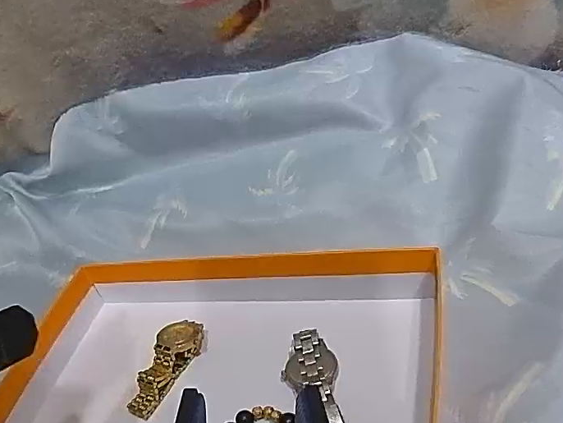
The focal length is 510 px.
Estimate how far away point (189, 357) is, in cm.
25.4
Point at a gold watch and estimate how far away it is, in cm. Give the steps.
Position in the image: (180, 342)
Edges: (128, 408), (195, 322)
Size in the image = √((195 - 128)² + (408 - 322)²) = 109 px
Real size ≈ 5.5 cm
Depth = focal length · real size / size in the image = 510 · 5.5 / 109 = 25.7 cm
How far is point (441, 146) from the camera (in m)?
0.272
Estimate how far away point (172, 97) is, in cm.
35.4
